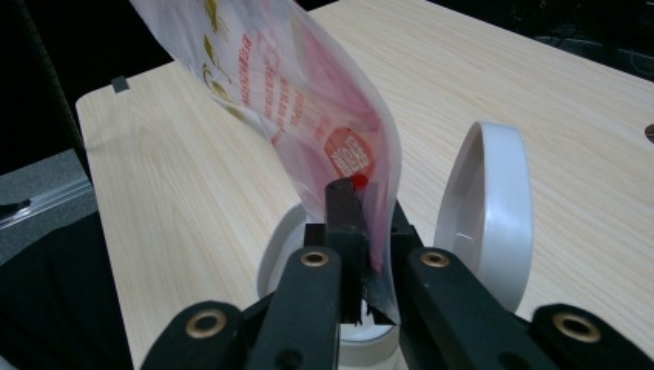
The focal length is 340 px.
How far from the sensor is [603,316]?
230 mm

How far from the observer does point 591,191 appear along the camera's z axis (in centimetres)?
29.9

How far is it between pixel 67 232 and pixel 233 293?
0.303 metres

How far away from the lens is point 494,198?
8.8 centimetres

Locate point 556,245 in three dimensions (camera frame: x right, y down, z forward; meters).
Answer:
(0.185, 0.050, 0.268)

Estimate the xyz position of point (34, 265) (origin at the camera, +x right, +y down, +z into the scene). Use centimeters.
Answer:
(-33.7, 9.4, 38.5)

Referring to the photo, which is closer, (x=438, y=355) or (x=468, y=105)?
(x=438, y=355)

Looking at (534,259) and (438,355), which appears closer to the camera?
(438,355)

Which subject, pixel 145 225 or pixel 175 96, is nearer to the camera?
pixel 145 225

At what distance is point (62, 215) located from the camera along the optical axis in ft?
3.800

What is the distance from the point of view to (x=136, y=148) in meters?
0.404

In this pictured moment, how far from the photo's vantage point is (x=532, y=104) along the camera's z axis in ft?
1.269

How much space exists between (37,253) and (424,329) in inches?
19.57

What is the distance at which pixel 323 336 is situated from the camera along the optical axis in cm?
5.0

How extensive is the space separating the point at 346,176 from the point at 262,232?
0.640 feet

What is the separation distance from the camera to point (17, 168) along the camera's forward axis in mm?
1193

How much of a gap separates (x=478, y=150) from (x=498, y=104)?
0.309 m

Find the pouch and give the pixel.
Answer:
(309, 99)
